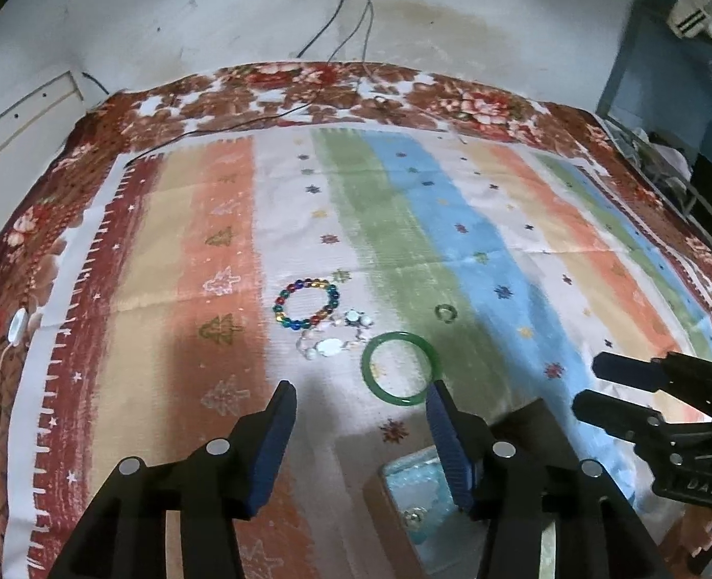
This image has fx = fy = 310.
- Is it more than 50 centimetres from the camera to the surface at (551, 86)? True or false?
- True
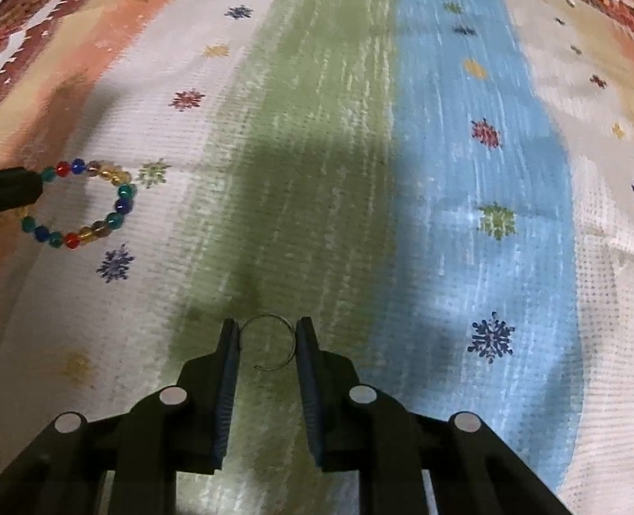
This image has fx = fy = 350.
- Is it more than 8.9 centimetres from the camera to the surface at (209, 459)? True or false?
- False
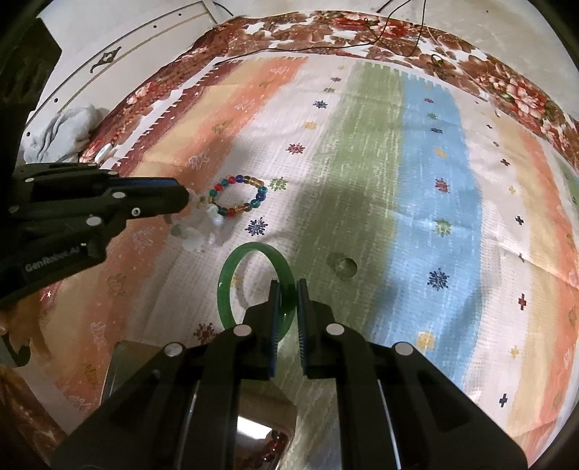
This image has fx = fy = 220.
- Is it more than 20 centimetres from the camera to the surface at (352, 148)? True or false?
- True
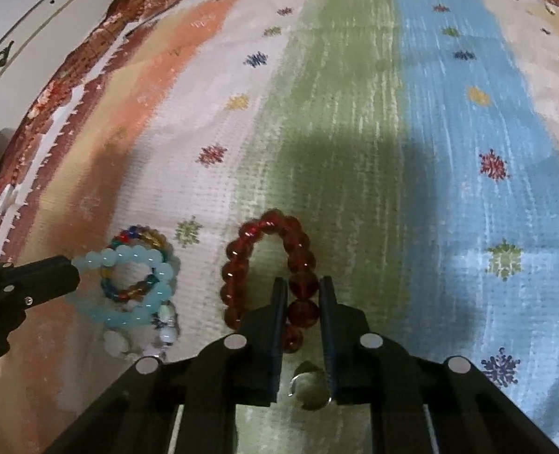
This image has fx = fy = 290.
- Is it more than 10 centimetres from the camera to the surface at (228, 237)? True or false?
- True
